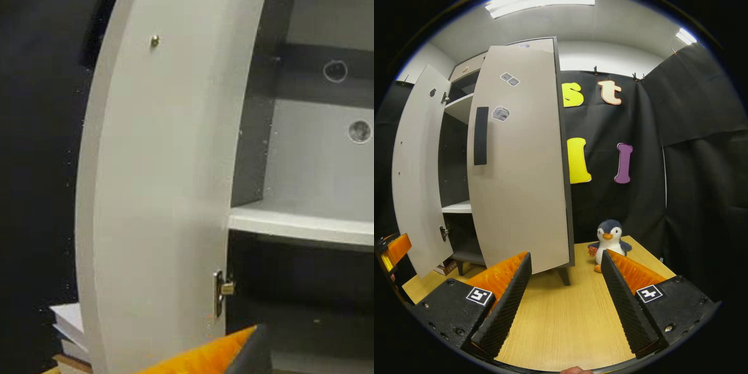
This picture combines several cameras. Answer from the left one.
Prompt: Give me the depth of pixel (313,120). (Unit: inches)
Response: Roughly 26.3 in

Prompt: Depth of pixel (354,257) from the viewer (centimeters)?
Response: Roughly 65.8 cm

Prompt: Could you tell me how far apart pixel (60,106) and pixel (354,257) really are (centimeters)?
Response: Roughly 78.2 cm

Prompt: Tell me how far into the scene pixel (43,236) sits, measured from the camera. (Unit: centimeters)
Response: Roughly 97.3 cm

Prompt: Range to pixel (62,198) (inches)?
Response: Roughly 40.6 in

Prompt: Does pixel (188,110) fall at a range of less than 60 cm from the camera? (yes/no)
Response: Yes

